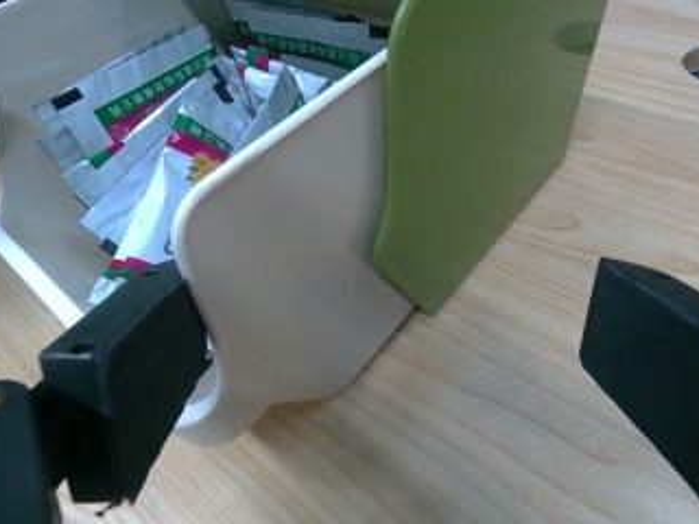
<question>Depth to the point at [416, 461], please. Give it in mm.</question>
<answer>159 millimetres.</answer>
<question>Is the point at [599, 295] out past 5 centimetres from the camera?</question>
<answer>Yep.</answer>
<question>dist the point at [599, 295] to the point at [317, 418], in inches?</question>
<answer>4.4 inches.</answer>
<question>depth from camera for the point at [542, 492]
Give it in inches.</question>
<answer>5.9 inches.</answer>
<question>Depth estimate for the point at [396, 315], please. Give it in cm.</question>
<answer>17.9 centimetres.</answer>
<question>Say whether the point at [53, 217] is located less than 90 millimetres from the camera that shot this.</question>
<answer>Nope.</answer>
